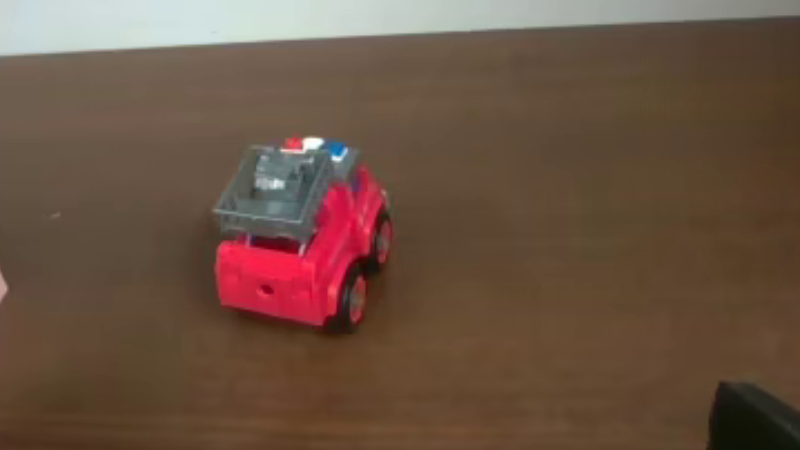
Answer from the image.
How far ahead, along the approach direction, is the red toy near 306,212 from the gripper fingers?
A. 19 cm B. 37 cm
A
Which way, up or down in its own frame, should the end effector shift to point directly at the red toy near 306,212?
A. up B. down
B
